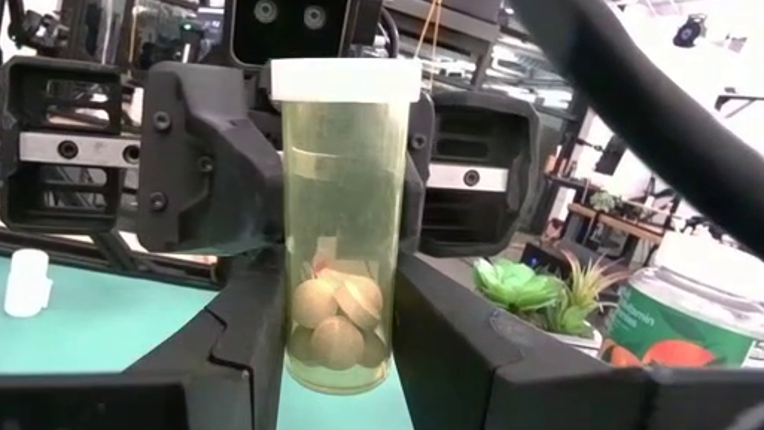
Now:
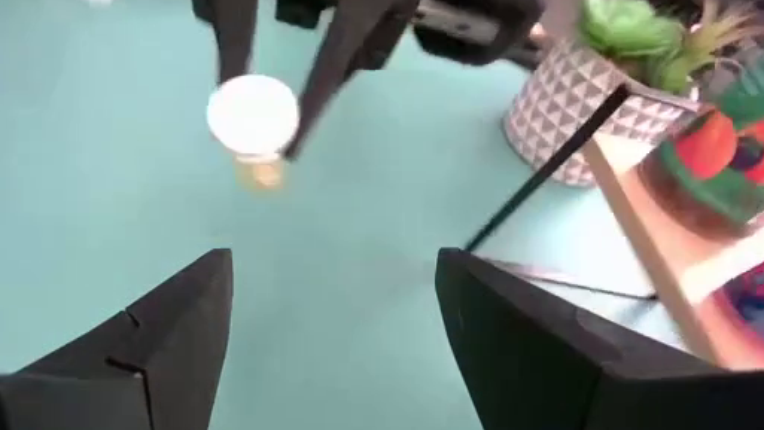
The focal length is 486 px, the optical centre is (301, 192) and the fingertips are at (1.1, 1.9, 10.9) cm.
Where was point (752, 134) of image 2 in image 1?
[653, 360]
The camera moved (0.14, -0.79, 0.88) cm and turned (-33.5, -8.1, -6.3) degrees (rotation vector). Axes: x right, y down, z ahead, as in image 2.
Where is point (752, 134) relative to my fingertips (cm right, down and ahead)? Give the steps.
Same point in image 1: (653, 360)
Lens distortion: small, but there's too little parallax to triangulate reliably
Depth by eye ≈ 21.6 cm
Right of the camera ≈ 20.3 cm
Down from the camera ≈ -2.6 cm
From the fingertips = (right, down, depth) - fingertips = (20.3, -2.6, 21.6) - (1.1, 1.9, 10.9) = (19.2, -4.5, 10.7) cm
Is that point where the fingertips would close? no
